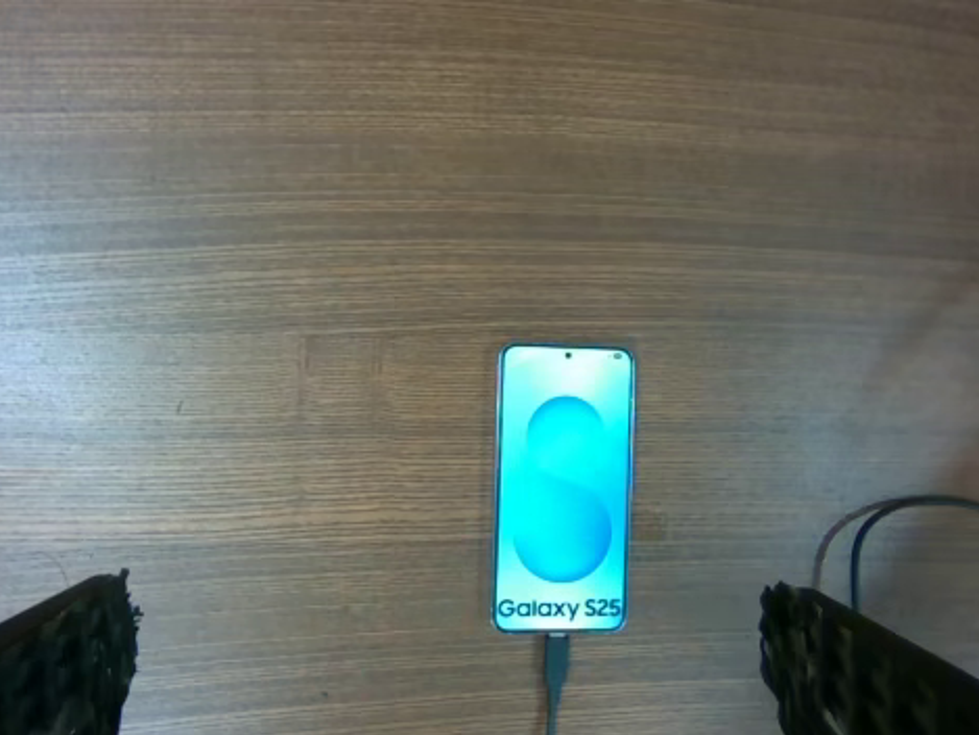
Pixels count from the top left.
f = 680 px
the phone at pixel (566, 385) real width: 6.9 centimetres
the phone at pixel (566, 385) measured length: 14.5 centimetres
